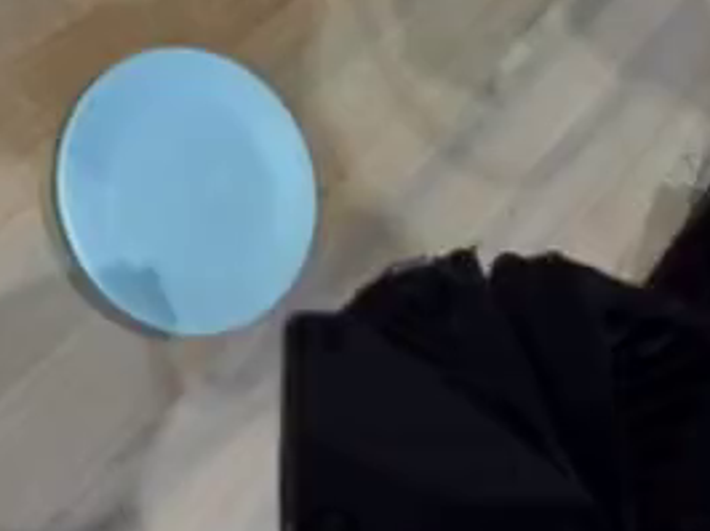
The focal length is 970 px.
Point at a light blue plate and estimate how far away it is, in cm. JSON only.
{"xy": [182, 156], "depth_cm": 38.6}
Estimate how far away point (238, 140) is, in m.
0.400
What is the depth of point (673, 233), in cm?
56.0
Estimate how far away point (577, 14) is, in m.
0.541
